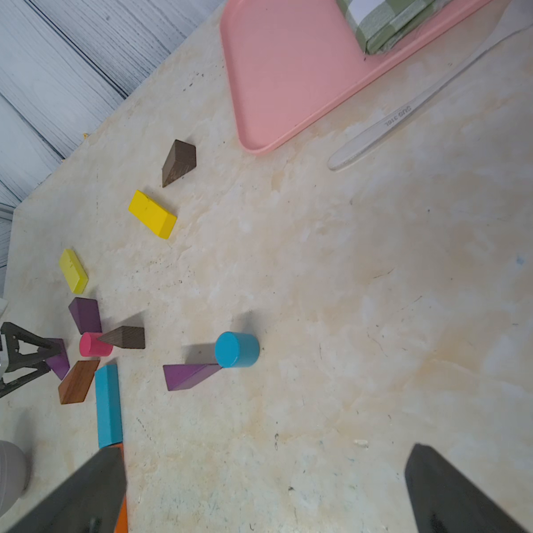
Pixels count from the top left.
To back the gripper away from the blue cylinder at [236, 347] along the image's horizontal axis, should it move left or right?
=> right
Toward the pink tray at [298, 65], does the blue cylinder need to move up or down in the image?
=> up
In the photo, does the pink tray at [298, 65] need to be moved right or left to come in line with the stationary gripper?
=> left
Picture the gripper moving 300 millimeters forward the way it points: would its fingertips end up past the blue cylinder? Write 1 for yes and 0 for no.
=> 1
